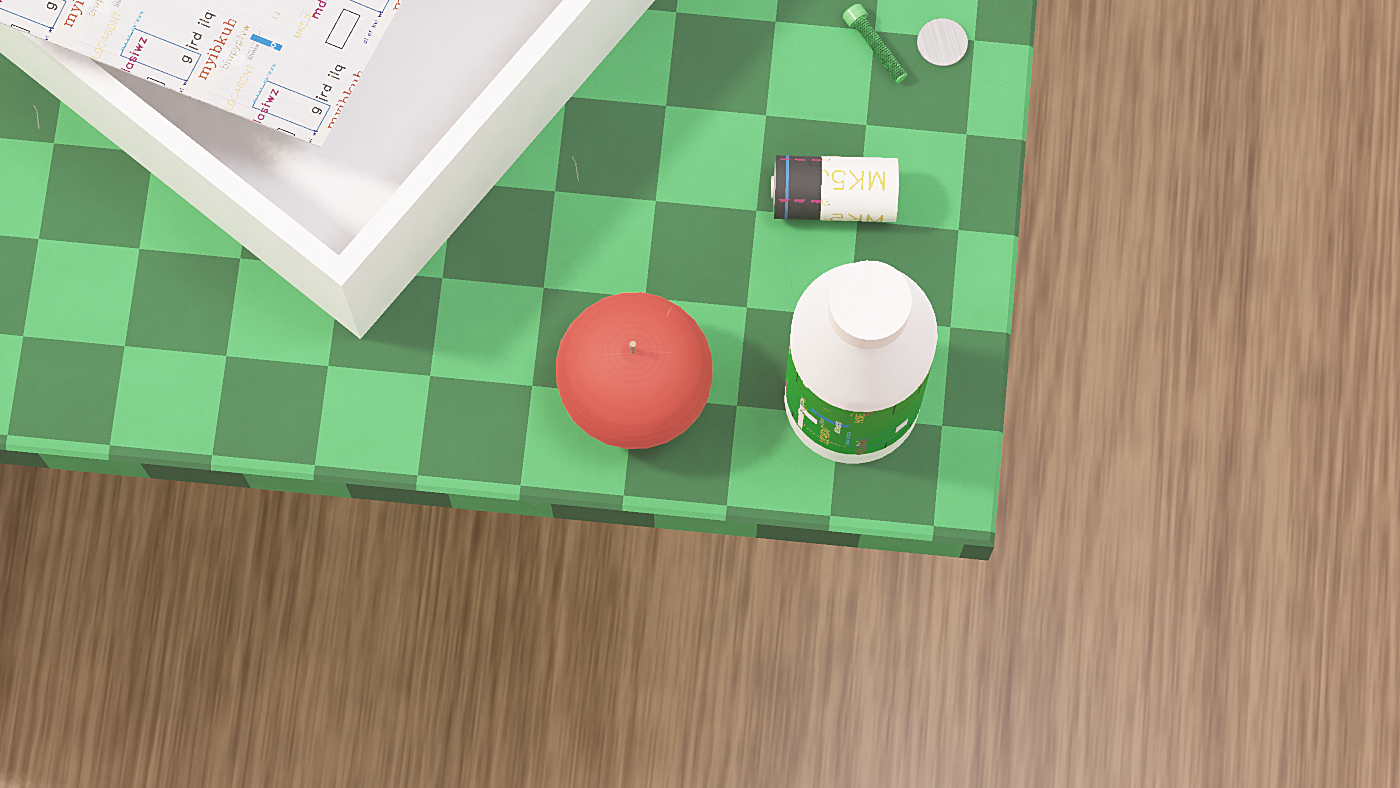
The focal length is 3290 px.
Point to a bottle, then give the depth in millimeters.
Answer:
(859, 361), 1215 millimeters

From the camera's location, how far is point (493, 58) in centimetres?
136.6

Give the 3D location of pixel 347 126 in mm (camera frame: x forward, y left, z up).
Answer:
(1358, 145, 110)

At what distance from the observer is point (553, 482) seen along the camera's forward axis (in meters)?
1.323

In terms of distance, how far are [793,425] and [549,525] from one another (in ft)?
2.644

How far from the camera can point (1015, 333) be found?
2148 mm

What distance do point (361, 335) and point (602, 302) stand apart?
0.107 meters

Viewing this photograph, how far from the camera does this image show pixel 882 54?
1.362 meters

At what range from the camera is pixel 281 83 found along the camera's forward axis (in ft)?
4.224

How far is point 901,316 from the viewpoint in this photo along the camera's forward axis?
119.6 cm

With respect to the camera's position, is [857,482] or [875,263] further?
[857,482]

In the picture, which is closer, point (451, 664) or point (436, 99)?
point (436, 99)

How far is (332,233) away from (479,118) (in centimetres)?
9.9

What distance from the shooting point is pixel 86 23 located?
125.3 cm

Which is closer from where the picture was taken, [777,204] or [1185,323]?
[777,204]

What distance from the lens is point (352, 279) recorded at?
4.174 ft

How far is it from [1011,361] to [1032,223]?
96 millimetres

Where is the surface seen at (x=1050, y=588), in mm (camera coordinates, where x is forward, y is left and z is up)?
(2105, -224, -124)

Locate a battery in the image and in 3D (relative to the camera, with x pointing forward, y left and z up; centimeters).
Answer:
[835, 188], at (132.8, -5.5, 8.3)
